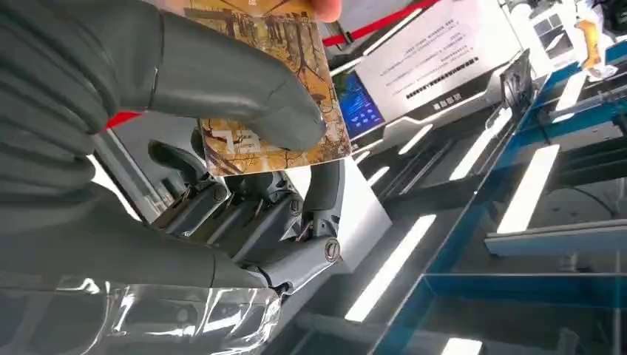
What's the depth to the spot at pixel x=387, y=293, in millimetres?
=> 3185 mm from the camera.
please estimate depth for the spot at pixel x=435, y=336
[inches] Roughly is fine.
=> Maybe 87 in.
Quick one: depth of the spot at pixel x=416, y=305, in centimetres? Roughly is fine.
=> Roughly 246 cm.
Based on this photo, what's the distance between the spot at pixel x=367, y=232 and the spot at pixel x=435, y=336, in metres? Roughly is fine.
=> Best guess: 2.26 m.
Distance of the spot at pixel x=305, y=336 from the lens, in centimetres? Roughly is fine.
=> 348 cm.
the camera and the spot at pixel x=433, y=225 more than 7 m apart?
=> No
